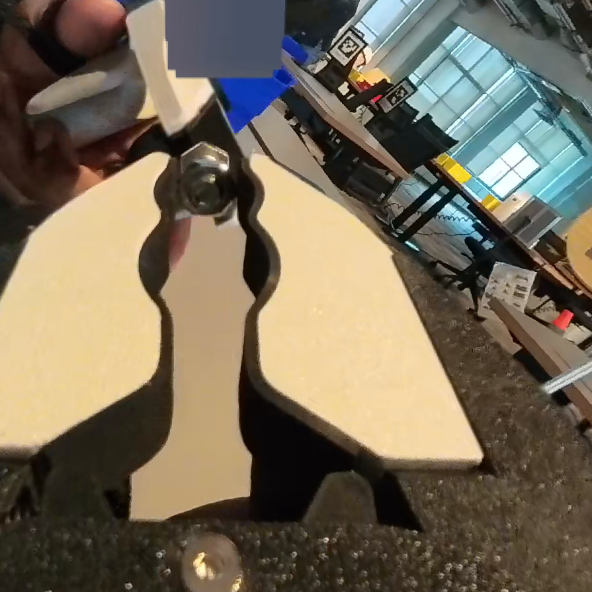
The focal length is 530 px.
Compare the depth of pixel (x=113, y=360) and pixel (x=567, y=362); which is closer to the camera? Use a full sentence.
Comparing pixel (x=113, y=360) and pixel (x=567, y=362), the smaller distance from the camera belongs to pixel (x=113, y=360).
how far apart pixel (x=309, y=395) and pixel (x=28, y=469)
Use a full sentence.
Pixel (x=309, y=395) and pixel (x=28, y=469) are 3.5 cm apart.
How far into the scene is pixel (x=50, y=450), counting from the camera? Use a full sentence.
From where the picture was taken, pixel (x=50, y=450) is about 6.3 cm away.
Pixel (x=50, y=450) from pixel (x=567, y=362), distance? Use a full sentence.
In the real scene, pixel (x=50, y=450) and pixel (x=567, y=362) are separated by 192.3 cm, point to point.
